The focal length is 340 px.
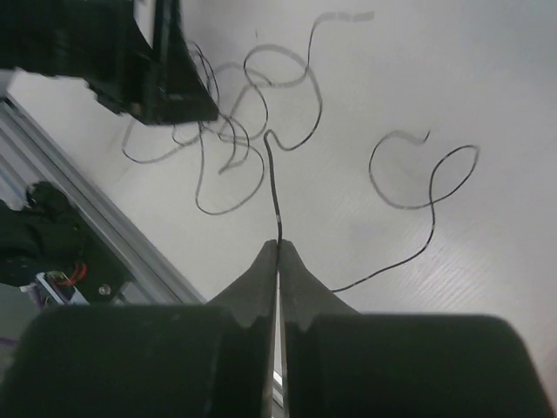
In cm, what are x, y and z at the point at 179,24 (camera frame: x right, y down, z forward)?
(-7.7, -13.5, 25.1)

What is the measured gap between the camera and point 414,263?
32.6cm

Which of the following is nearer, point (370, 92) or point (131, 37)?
point (131, 37)

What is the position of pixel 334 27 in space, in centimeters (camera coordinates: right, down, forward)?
(5.4, -18.5, 35.0)

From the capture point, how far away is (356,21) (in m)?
0.344

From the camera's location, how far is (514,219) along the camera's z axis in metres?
0.304

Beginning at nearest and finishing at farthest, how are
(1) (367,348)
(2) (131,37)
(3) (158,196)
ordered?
1. (1) (367,348)
2. (2) (131,37)
3. (3) (158,196)

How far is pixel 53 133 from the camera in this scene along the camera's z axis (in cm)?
46.0

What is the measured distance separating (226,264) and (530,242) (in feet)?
0.970

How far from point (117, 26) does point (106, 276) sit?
29.8 centimetres

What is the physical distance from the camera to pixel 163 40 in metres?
0.248

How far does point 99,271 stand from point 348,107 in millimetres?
355

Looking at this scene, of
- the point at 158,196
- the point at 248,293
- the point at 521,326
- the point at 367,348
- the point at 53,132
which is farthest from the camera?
the point at 53,132

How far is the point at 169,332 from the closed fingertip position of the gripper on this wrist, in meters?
0.118

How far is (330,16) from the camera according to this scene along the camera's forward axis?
35.2cm

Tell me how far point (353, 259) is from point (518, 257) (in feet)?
0.477

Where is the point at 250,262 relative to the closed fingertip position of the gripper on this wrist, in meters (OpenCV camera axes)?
(-0.034, 0.043, 0.222)

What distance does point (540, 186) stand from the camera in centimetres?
29.9

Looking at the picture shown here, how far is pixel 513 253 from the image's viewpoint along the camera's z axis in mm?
304

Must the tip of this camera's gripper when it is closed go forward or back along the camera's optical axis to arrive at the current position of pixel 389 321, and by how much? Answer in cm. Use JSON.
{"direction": "back", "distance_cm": 11.7}

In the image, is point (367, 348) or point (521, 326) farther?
point (521, 326)

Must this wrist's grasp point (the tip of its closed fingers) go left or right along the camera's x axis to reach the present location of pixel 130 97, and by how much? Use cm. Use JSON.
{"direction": "left", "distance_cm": 11.3}

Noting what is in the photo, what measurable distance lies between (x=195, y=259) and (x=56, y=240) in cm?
16.6

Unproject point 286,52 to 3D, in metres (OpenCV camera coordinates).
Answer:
(0.004, -0.165, 0.363)

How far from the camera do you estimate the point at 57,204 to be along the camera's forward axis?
437 mm

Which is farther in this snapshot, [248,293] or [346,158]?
[346,158]

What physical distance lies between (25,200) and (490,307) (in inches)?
22.99
